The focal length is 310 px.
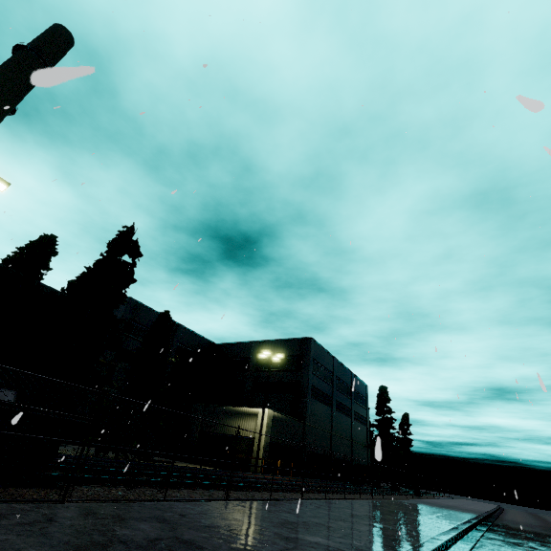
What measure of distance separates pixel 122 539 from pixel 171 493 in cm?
544

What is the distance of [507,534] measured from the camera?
15057mm

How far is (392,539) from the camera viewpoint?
734 cm

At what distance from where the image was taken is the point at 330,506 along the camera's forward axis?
12.0m

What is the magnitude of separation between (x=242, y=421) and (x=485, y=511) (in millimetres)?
22051

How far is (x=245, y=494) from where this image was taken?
11.4 meters

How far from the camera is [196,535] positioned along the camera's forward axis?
5034mm

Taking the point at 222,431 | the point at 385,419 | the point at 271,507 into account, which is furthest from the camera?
the point at 385,419

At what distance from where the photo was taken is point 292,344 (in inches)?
1592

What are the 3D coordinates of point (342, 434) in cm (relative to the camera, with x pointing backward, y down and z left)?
(-4338, 2269, -943)

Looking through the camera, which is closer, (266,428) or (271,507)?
(271,507)

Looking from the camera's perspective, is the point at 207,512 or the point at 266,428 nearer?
the point at 207,512

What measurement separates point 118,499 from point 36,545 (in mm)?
4111

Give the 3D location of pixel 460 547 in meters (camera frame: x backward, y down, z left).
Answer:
(-9.06, 7.97, -5.36)

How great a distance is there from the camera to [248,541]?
5.14m

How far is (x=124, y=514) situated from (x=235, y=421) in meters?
26.2

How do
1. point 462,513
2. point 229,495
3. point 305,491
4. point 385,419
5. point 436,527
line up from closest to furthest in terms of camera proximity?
point 229,495 < point 436,527 < point 305,491 < point 462,513 < point 385,419

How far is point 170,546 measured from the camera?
426 cm

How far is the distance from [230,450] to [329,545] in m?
26.2

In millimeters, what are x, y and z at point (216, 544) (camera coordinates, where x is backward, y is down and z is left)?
(-4699, 4143, 901)

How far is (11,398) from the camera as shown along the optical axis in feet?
21.2

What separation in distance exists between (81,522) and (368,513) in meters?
11.0
